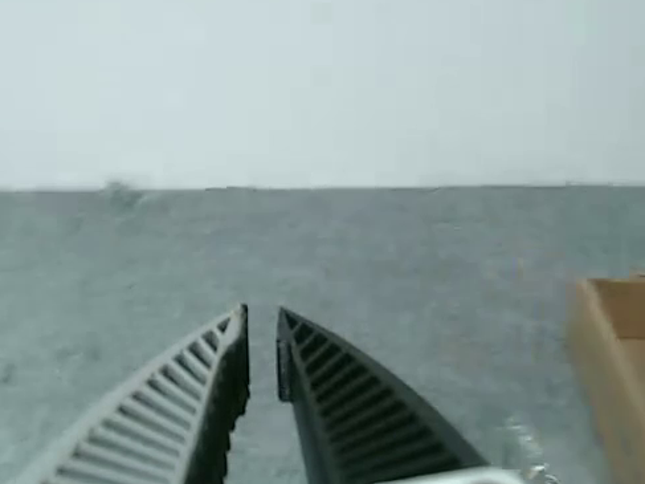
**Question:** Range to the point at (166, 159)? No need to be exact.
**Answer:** Approximately 54 centimetres.

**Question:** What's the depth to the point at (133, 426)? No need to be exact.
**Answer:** 9 centimetres.

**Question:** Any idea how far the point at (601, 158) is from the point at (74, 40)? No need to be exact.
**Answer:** roughly 45 centimetres

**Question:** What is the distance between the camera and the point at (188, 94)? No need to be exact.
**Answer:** Around 50 centimetres.

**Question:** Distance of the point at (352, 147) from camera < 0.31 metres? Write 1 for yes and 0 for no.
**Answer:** 0

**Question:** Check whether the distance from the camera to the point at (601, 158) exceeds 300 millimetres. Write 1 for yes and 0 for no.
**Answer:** 1

